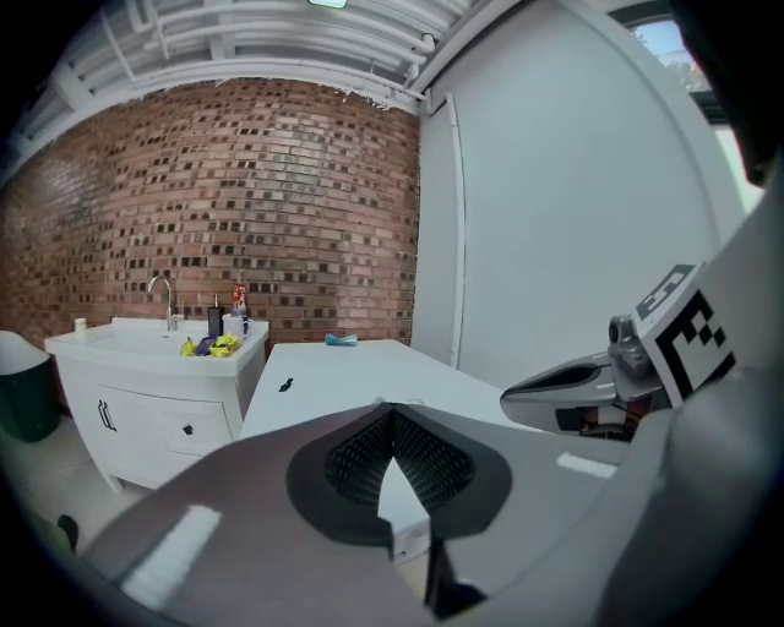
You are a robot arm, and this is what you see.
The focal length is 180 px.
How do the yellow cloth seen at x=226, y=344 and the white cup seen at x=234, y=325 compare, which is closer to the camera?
the yellow cloth
